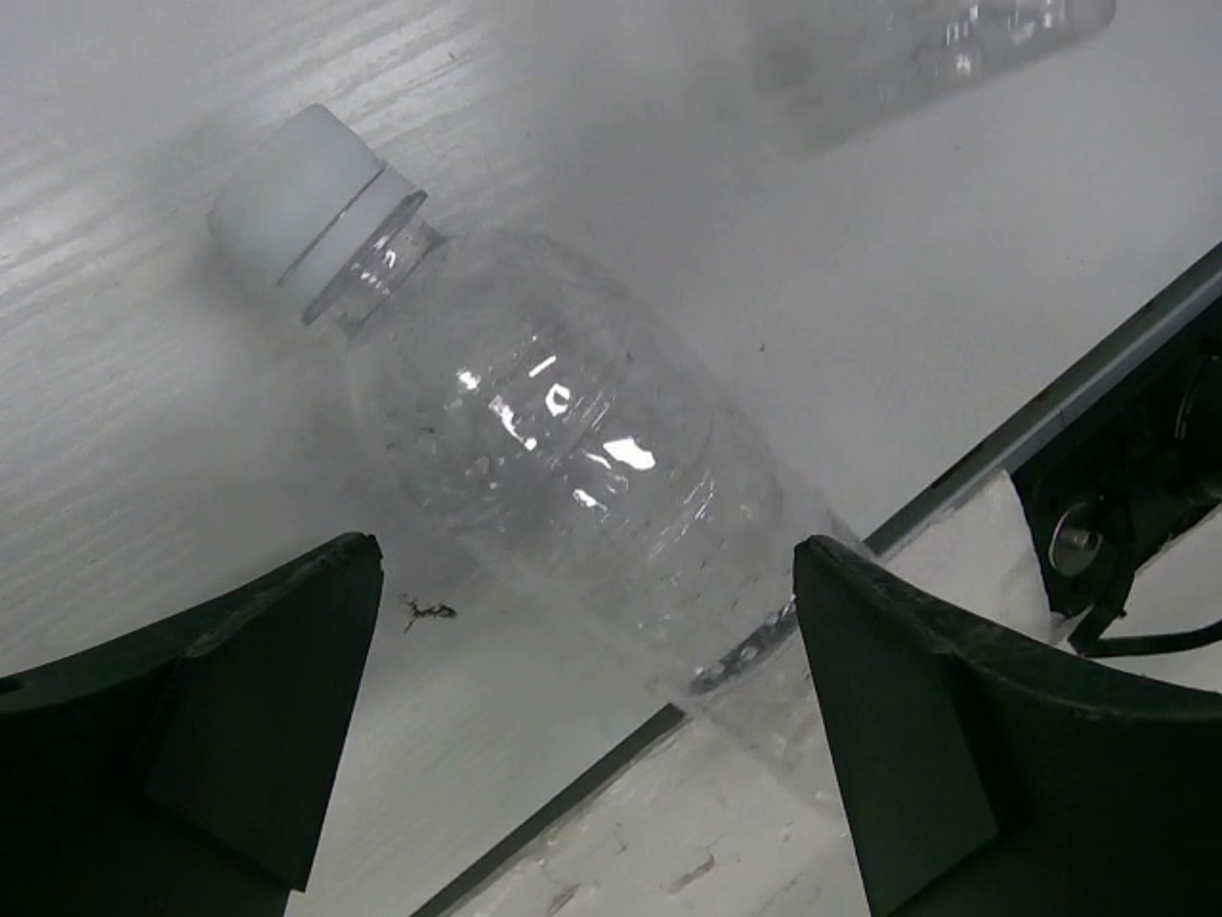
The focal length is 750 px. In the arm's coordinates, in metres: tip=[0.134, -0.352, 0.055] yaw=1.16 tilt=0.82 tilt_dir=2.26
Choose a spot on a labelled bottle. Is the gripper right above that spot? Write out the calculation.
Labelled bottle: pixel (531, 409)
Spot straight below the gripper: (529, 513)
Error right in the picture ~ -0.001 m
Error up in the picture ~ 0.026 m
Picture right, in the arm's axes = (cos(yaw), sin(yaw)) = (cos(1.16), sin(1.16)) = (0.399, 0.917)
Picture up, in the arm's axes = (-sin(yaw), cos(yaw)) = (-0.917, 0.399)
Move = error right * picture right + error up * picture up = -0.001 * (0.399, 0.917) + 0.026 * (-0.917, 0.399) = (-0.024, 0.009) m
New position = tip + move = (0.134, -0.352) + (-0.024, 0.009) = (0.110, -0.343) m
Length of the move = sqrt((-0.024)**2 + 0.009**2) = 0.026 m
Lined up (within 0.02 m)? 0.026 >= 0.02, so no
